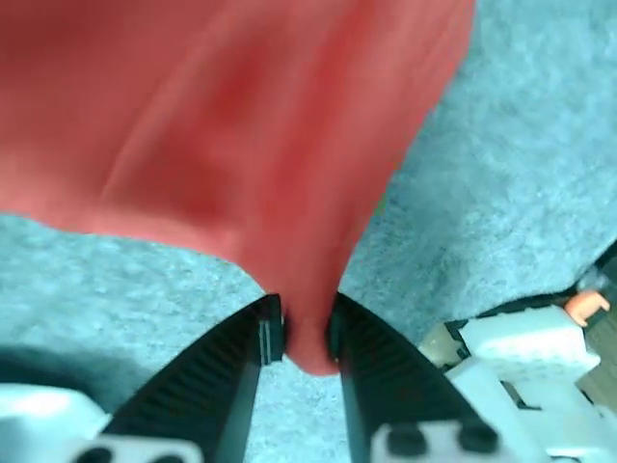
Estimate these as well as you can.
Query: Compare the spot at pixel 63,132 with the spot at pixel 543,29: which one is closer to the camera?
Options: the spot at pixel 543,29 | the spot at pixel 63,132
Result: the spot at pixel 63,132
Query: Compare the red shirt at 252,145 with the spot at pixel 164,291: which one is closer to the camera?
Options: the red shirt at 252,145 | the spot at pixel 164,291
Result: the red shirt at 252,145
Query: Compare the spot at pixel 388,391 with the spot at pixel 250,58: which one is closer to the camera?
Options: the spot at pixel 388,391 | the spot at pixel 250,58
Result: the spot at pixel 388,391
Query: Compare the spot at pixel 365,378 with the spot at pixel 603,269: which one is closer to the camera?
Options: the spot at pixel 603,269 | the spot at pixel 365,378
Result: the spot at pixel 365,378
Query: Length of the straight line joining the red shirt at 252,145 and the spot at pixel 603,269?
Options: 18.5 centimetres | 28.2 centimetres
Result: 18.5 centimetres
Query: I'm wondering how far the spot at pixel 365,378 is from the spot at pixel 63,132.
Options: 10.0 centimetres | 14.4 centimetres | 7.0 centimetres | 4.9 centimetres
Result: 10.0 centimetres
